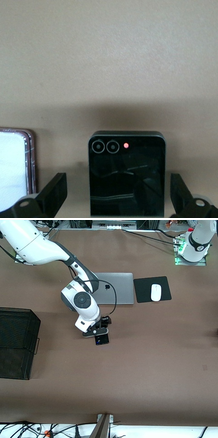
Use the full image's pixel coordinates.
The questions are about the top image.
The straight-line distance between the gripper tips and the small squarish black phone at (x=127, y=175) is 1 centimeter.
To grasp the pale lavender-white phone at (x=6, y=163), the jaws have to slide left.
